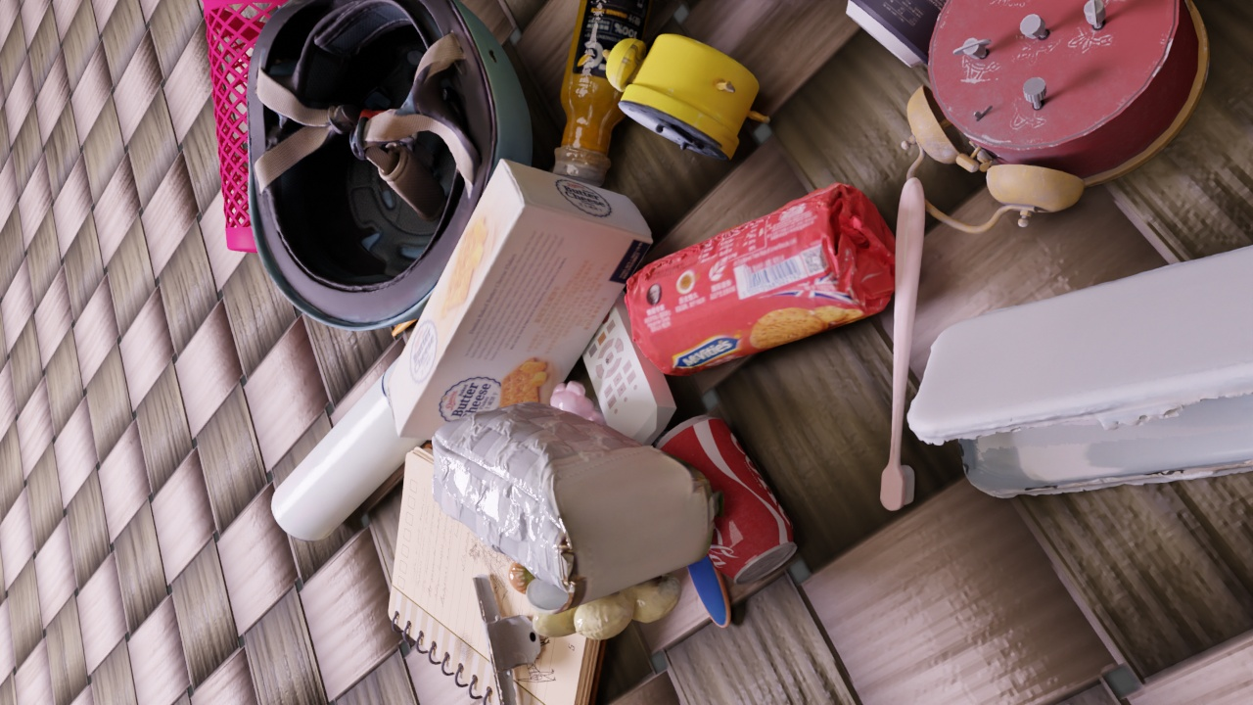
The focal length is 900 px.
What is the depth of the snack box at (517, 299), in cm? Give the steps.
Edges: (563, 176), (423, 439)
True size parallel to the image plane ≈ 20.8 cm
Size in pixels = √((563 - 423)² + (439 - 176)²) = 298 px
Depth = focal length · true size / size in pixels = 900 · 20.8 / 298 = 62.8 cm
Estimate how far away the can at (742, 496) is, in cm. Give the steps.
Edges: (682, 421), (770, 574)
True size parallel to the image plane ≈ 10.8 cm
Size in pixels = √((770 - 682)² + (574 - 421)²) = 177 px
Depth = focal length · true size / size in pixels = 900 · 10.8 / 177 = 54.9 cm
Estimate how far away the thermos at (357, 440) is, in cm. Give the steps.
Edges: (395, 367), (272, 498)
True size parallel to the image plane ≈ 15.7 cm
Size in pixels = √((395 - 272)² + (498 - 367)²) = 180 px
Depth = focal length · true size / size in pixels = 900 · 15.7 / 180 = 78.5 cm
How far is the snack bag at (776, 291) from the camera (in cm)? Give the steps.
Edges: (631, 330), (893, 235)
True size parallel to the image plane ≈ 16.8 cm
Size in pixels = √((893 - 631)² + (330 - 235)²) = 279 px
Depth = focal length · true size / size in pixels = 900 · 16.8 / 279 = 54.2 cm
